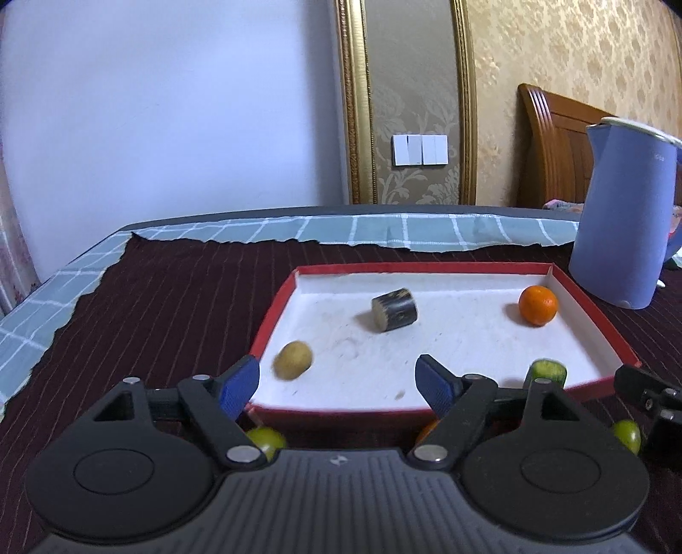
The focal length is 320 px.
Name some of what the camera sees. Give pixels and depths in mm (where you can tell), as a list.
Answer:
- pale checked cloth (341, 228): 545 mm
- blurred brownish kiwi (293, 360): 249 mm
- blue electric kettle (618, 213)
- red-rimmed white tray (597, 315): 239 mm

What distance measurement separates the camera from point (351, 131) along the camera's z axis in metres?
0.775

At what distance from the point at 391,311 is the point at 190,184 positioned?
2.730 ft

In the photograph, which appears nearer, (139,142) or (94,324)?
(94,324)

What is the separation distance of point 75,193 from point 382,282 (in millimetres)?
1081

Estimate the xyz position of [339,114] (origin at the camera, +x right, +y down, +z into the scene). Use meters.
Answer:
(0.002, -0.468, 0.798)

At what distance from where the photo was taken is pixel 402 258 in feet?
1.408

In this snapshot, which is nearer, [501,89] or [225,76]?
[225,76]

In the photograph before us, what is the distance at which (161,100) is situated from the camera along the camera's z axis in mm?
728

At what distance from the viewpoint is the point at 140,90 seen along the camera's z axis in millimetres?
695

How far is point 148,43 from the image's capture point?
0.625 m

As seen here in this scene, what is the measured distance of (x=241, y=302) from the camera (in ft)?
1.193

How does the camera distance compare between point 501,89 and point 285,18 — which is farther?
point 501,89

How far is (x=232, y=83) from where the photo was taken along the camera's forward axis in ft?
2.458

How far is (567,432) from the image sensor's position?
57 millimetres

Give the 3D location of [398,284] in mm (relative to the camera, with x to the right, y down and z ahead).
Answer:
(66, 0, 350)

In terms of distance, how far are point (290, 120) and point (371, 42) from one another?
32.6cm

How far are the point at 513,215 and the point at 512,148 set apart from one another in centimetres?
53.6
